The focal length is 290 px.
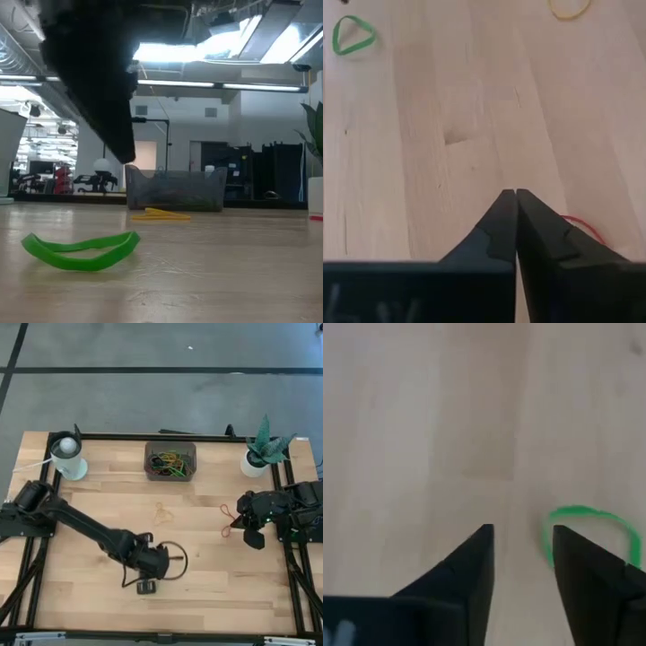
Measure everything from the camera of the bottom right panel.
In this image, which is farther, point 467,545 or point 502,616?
point 502,616

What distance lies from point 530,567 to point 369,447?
4.46 inches

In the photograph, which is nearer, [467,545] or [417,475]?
[467,545]

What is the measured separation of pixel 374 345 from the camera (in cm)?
16.4

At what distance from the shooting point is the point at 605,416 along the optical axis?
170mm

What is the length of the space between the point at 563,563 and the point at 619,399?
0.12 meters

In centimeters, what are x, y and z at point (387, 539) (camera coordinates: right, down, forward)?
(-5.4, 3.1, 16.2)

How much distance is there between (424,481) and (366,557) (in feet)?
0.17

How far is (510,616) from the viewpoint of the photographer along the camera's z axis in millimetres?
165

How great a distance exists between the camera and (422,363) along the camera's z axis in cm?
16.5

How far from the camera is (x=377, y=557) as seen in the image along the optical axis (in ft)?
0.53

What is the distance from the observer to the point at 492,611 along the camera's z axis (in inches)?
6.45

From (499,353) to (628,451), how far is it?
0.311 feet

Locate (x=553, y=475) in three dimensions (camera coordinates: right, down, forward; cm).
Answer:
(4.0, -0.5, 16.8)

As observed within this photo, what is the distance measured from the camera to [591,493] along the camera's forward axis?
0.17 metres

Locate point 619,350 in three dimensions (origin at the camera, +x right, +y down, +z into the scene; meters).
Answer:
(0.080, -0.080, 0.171)

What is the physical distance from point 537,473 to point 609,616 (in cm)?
11.1

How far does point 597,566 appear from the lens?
0.07 m

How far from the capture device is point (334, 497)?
161mm

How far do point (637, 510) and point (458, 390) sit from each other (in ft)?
0.41

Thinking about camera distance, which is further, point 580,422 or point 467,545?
point 580,422
